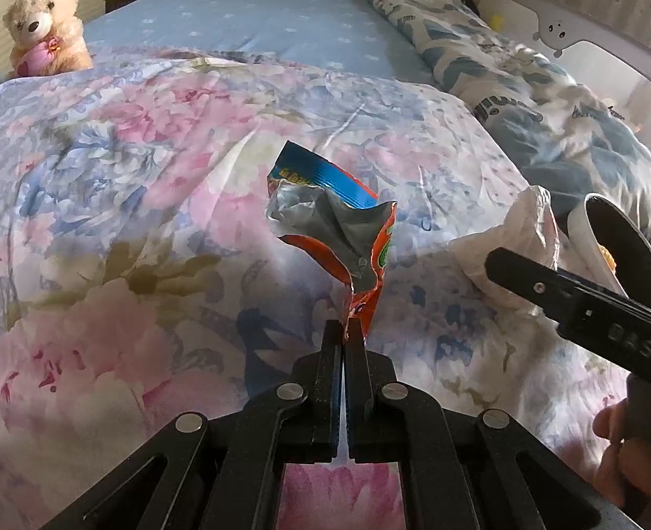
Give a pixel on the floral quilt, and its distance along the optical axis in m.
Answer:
[116, 214], 0.171 m

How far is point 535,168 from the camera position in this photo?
0.333m

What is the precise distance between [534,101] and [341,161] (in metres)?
0.449

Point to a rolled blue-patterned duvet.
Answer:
(513,72)

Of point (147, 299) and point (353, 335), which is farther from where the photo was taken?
point (147, 299)

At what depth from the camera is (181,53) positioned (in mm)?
457

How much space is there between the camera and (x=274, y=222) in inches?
4.60

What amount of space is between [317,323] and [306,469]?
0.230 feet

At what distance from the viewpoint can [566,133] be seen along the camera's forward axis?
0.371 metres

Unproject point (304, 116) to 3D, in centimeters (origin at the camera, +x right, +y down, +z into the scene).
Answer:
(-2.0, -13.3, 27.3)

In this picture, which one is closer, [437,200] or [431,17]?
[437,200]

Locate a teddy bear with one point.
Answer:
(44, 24)

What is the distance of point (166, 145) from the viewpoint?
0.715 feet

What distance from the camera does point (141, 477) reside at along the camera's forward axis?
5.0 centimetres

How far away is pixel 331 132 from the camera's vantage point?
0.263m

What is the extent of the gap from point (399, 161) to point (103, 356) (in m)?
0.248

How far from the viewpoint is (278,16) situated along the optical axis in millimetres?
810

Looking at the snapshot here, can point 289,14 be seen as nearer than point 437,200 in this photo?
No

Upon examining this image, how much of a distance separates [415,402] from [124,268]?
15.4 centimetres

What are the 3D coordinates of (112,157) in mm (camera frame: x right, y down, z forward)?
(-162, -78, 200)
